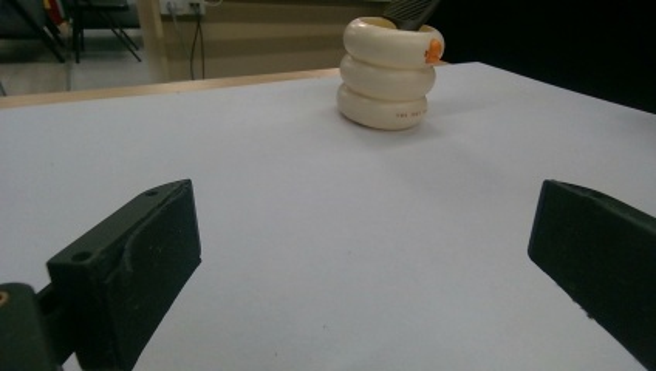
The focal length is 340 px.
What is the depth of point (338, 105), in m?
0.403
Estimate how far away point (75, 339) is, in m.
0.059
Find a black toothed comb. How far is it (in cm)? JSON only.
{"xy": [404, 17], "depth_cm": 34.5}
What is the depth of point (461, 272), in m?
0.197
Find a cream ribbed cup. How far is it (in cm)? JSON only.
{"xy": [390, 59], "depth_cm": 31.4}
